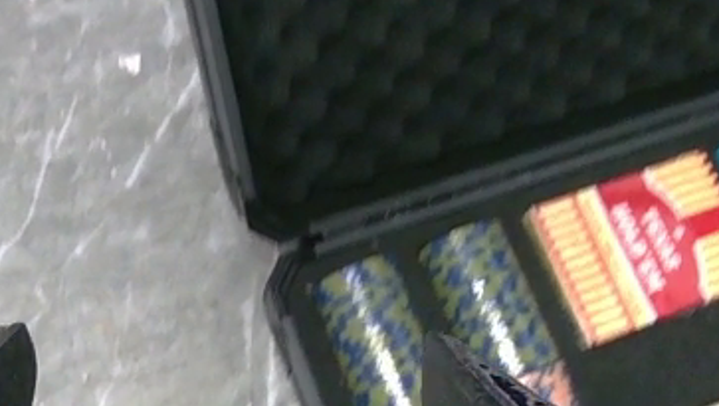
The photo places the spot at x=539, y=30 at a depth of 15.8 inches.
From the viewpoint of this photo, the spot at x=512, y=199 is 15.7 inches away.
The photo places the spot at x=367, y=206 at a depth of 15.1 inches.
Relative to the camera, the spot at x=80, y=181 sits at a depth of 16.7 inches.
